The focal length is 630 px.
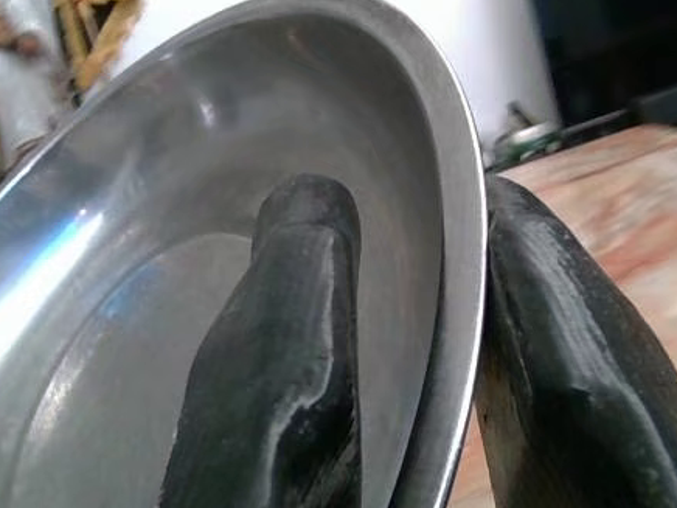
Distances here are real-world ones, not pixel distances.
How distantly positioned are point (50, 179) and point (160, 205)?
0.04 metres

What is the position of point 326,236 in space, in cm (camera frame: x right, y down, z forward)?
(-0.1, -0.2, 7.6)

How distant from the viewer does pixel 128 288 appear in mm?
198

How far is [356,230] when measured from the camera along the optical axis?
0.09m

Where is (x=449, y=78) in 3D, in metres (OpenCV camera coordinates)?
(0.018, -0.028, 0.098)

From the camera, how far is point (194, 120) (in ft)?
0.62

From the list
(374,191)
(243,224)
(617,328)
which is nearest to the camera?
(617,328)

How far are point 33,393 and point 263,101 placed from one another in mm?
114

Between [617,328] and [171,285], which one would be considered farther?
[171,285]

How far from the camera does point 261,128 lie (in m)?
0.17

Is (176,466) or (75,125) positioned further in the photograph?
(75,125)

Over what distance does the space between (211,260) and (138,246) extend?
1.42 inches

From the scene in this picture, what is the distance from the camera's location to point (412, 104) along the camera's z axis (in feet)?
0.35

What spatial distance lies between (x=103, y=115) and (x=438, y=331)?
0.543 feet

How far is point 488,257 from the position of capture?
0.07 m

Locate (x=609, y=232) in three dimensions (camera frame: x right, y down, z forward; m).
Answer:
(0.248, -0.020, 0.560)

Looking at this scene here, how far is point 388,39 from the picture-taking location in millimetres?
113

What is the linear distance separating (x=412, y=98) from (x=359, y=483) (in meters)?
0.06

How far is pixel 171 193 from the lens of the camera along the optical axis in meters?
0.20

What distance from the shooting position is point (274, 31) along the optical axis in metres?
0.15

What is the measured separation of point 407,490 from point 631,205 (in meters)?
0.61

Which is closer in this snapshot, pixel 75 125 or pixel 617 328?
pixel 617 328

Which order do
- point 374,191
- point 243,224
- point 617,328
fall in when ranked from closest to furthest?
point 617,328, point 374,191, point 243,224
